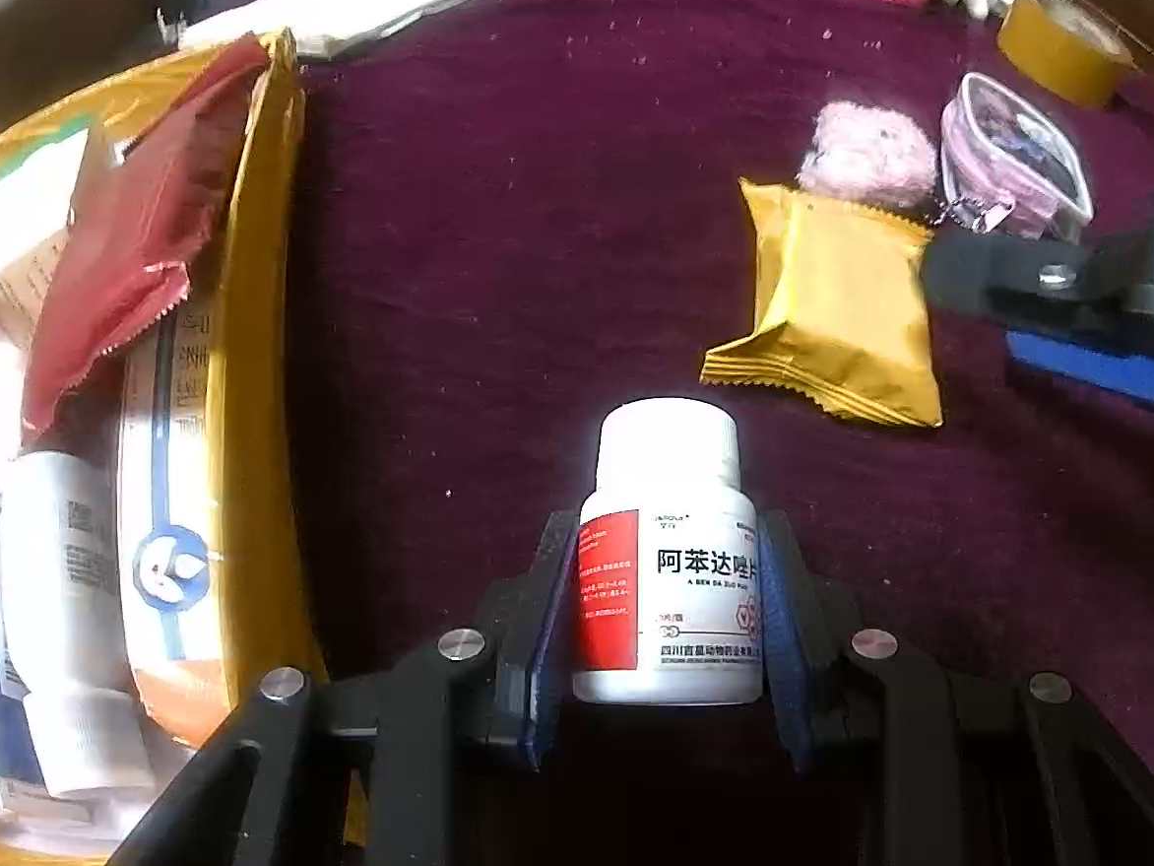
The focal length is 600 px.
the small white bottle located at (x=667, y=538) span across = 31mm
